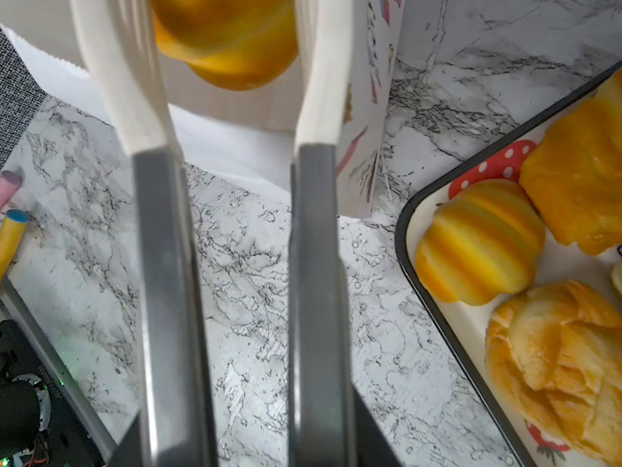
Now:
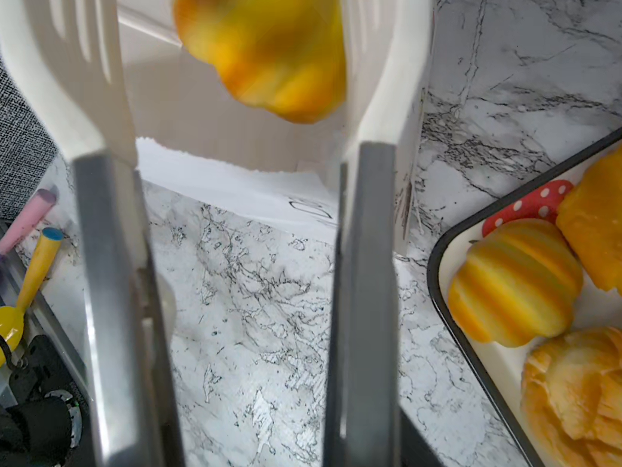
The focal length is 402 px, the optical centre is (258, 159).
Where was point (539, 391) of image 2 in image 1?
[502, 346]
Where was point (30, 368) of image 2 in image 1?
out of view
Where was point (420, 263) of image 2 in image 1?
[389, 229]
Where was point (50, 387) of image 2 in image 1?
[17, 372]
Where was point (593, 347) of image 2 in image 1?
[553, 300]
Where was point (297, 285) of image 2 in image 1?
[268, 256]
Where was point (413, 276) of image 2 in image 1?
[382, 242]
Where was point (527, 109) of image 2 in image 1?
[492, 72]
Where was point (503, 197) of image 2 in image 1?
[468, 159]
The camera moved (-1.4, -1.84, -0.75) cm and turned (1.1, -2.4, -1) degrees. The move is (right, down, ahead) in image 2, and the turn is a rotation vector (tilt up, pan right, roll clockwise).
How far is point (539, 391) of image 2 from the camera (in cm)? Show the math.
In image 1: (502, 346)
Lens distortion: small, but non-square pixels can throw off triangulation
Estimated depth ≈ 25.1 cm
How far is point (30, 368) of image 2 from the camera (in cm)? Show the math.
In image 1: out of view, so can't triangulate
Estimated depth ≈ 47.6 cm
